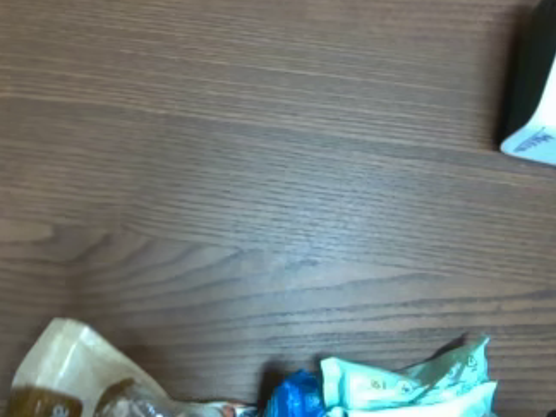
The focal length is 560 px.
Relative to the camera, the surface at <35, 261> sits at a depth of 37.7 cm.
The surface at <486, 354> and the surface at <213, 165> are 24.1 cm apart.
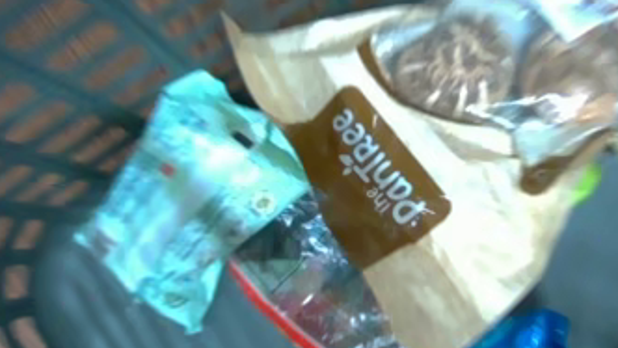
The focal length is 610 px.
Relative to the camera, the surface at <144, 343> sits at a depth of 32.6 cm.
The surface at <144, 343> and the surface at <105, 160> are 10.1 cm apart.
